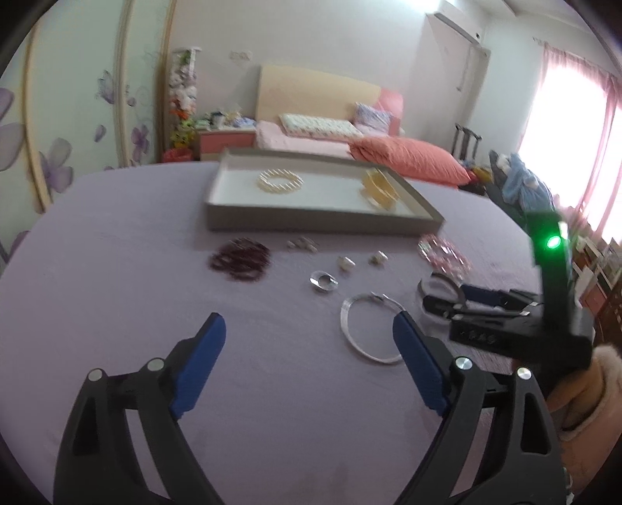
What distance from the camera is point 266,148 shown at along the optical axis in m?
1.415

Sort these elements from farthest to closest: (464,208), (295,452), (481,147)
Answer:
1. (481,147)
2. (464,208)
3. (295,452)

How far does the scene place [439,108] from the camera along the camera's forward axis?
86.48 inches

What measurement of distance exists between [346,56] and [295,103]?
72.5 cm

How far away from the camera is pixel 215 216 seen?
0.242 metres

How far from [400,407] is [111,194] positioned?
46.9 cm

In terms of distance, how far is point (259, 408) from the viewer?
13.2 cm

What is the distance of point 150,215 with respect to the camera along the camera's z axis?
259 millimetres

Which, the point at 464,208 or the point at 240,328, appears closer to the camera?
the point at 240,328

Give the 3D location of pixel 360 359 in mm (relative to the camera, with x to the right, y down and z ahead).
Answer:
(40, 84, 172)

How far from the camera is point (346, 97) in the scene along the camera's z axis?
189.7 cm

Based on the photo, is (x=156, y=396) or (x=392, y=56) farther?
(x=392, y=56)

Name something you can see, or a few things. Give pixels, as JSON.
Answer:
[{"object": "thin silver bangle", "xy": [350, 326]}]

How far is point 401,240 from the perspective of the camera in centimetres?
31.2

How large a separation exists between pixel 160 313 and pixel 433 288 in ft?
0.919

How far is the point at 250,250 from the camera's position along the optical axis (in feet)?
0.787

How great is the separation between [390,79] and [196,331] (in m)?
2.696

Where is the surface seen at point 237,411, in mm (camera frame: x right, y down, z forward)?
(-48, 104, 127)
